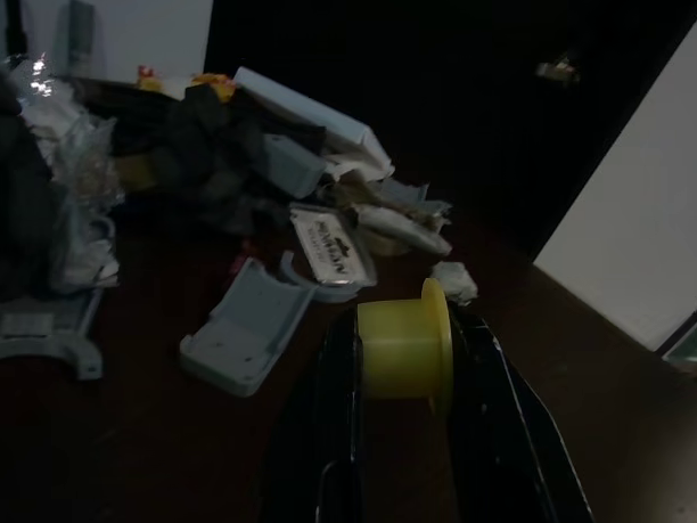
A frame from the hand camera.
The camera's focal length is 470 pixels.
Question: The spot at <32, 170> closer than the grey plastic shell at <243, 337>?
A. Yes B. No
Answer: A

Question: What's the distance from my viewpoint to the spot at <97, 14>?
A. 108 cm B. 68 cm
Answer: B

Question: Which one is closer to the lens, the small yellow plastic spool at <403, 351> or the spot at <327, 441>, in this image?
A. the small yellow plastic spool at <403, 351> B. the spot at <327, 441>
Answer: B

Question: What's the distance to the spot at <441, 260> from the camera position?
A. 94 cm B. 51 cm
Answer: B

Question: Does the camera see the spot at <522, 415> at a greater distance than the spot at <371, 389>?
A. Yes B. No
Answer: B

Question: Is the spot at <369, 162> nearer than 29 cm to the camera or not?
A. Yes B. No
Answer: B

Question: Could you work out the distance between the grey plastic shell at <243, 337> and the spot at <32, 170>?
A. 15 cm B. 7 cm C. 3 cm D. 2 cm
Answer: A

